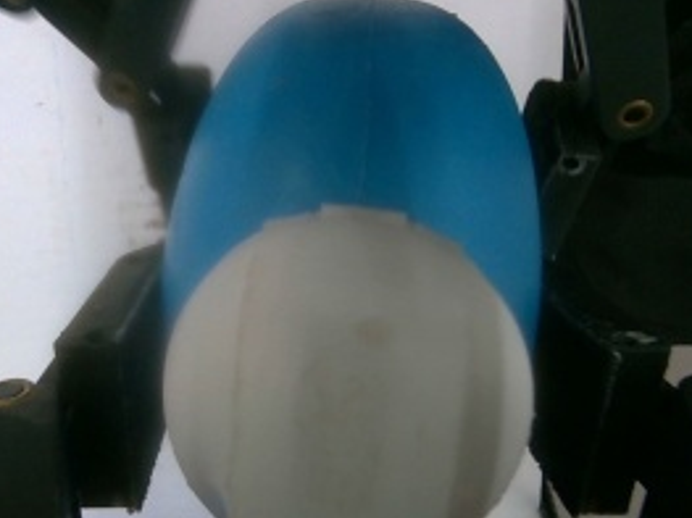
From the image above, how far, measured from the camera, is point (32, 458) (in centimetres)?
5.6

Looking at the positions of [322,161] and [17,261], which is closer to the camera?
[322,161]

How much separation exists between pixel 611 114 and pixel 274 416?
0.249 ft

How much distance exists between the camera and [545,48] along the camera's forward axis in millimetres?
346

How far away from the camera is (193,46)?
1.088ft

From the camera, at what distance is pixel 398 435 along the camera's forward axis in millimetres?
57

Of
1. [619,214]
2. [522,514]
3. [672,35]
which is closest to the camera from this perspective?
[672,35]

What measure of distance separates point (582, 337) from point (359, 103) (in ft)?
0.142

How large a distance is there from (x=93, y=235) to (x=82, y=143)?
5.7cm

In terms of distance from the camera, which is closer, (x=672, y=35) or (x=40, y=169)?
(x=672, y=35)

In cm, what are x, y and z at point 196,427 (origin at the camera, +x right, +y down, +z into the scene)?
(-1.7, 2.0, 6.4)

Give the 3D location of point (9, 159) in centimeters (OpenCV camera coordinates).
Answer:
(-21.0, -6.3, 33.4)

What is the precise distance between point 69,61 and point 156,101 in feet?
0.898

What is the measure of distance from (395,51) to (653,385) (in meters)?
0.055

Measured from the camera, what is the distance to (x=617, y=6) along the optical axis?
8.6 centimetres

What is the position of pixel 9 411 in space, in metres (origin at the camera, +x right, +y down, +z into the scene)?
(-0.040, 0.018, 0.062)

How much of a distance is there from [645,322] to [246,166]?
1.513ft

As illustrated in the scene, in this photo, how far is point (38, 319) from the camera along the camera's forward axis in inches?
13.77

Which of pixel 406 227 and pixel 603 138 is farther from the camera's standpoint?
pixel 603 138

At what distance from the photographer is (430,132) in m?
0.075

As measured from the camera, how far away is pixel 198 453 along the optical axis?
6.4cm

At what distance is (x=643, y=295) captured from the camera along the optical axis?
1.511ft

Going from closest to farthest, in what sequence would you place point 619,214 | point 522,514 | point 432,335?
point 432,335
point 522,514
point 619,214
